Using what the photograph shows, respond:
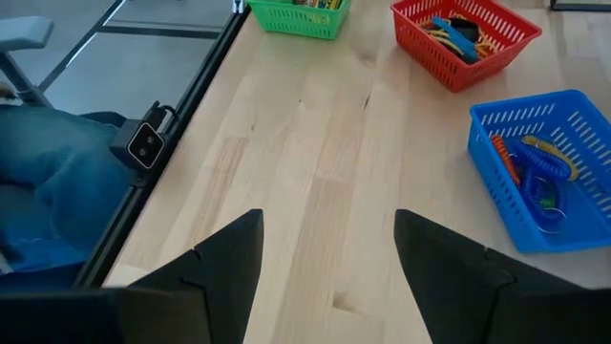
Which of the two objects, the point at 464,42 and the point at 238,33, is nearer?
the point at 464,42

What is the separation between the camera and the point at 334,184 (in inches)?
13.73

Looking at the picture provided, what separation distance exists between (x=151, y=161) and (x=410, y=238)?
35.1 centimetres

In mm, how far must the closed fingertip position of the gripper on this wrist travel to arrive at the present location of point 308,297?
206

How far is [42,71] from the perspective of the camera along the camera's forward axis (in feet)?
6.365

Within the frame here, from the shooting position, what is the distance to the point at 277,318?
0.282 m

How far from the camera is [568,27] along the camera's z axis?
0.442 meters

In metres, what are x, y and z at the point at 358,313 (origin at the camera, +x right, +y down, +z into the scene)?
(0.049, 0.129, 0.278)

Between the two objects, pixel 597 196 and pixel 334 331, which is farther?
pixel 597 196

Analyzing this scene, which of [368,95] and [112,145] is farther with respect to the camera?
[368,95]

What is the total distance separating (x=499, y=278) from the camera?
60 mm

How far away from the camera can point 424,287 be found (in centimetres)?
8.6

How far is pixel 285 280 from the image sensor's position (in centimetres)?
29.9

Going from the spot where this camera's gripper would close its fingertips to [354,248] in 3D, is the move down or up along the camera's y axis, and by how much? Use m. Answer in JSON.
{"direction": "down", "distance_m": 0.060}

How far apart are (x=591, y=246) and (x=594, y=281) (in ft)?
0.226

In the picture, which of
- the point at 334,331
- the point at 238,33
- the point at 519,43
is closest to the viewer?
the point at 334,331

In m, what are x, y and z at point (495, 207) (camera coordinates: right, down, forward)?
(0.196, 0.039, 0.315)

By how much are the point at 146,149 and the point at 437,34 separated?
1.288ft

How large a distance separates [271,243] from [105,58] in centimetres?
216.7

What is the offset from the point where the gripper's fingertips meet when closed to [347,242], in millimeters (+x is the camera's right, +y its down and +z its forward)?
(34, 55, 204)

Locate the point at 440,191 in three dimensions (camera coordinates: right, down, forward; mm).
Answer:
(146, 23, 331)

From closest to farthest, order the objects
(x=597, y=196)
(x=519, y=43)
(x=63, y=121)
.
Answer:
(x=597, y=196), (x=519, y=43), (x=63, y=121)

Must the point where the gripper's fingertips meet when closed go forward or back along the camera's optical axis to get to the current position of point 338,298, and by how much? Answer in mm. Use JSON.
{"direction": "forward", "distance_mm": 177}

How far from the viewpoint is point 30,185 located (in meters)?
0.566

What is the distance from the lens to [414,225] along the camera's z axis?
9.1 centimetres

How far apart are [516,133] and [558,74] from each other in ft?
0.447

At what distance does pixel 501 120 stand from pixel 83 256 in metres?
0.748
